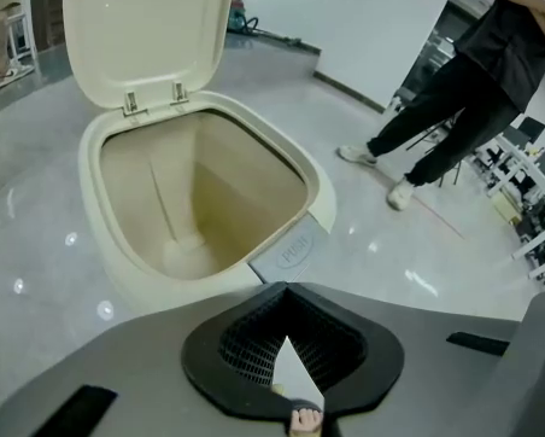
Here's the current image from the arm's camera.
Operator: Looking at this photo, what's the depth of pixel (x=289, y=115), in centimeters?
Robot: 105.2 centimeters
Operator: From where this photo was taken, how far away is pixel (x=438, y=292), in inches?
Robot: 22.9 inches
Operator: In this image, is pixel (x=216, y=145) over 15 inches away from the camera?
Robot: no
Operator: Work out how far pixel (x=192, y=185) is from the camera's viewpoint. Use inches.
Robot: 14.0 inches
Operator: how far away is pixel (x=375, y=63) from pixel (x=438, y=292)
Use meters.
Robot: 2.214 meters
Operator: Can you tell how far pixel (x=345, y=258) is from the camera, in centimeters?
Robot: 58.5 centimeters
